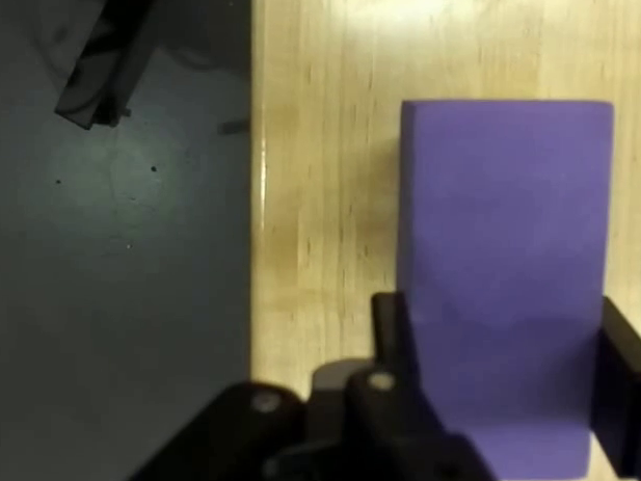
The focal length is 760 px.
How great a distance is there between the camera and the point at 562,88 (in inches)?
13.08

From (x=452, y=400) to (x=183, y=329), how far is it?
127.7 cm

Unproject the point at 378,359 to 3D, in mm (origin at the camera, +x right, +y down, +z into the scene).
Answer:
(11, 22, 140)

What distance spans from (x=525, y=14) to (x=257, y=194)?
14.2 centimetres

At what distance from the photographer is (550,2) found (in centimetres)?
32.8

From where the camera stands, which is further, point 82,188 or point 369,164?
point 82,188

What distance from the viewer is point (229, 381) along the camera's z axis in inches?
55.27

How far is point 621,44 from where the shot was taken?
0.328 m

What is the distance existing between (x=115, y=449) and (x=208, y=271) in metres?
0.380

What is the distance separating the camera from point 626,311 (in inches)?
13.57

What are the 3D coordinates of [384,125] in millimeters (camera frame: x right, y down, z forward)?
(29, -51, 340)

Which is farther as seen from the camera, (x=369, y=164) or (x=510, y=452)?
(x=369, y=164)

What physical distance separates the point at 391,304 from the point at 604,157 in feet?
0.167

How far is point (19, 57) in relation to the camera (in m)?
1.339

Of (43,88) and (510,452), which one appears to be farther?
(43,88)

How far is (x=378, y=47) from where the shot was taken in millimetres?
335

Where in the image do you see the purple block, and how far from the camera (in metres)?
[509,222], 0.146 metres

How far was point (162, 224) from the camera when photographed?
136.9 centimetres
